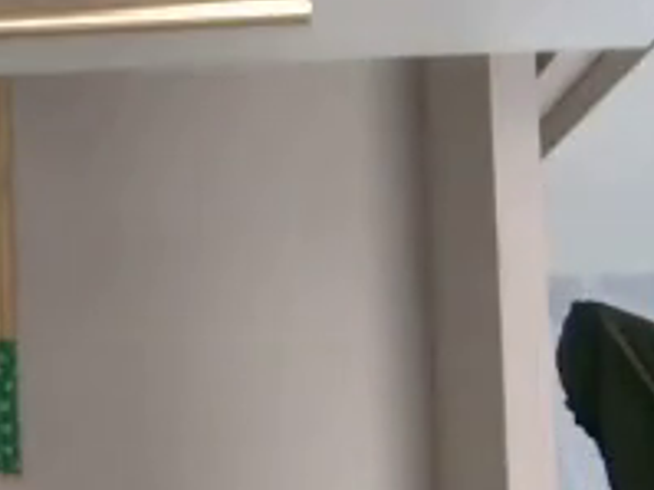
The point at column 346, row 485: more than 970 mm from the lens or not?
No
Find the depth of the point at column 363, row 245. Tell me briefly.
553 mm from the camera.
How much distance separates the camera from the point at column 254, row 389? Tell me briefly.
I'd estimate 544 mm.
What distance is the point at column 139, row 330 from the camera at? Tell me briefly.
It's 546 mm away.
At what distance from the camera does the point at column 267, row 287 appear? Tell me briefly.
Somewhere near 551 mm.
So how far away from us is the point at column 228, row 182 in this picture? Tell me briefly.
That's 553 mm.
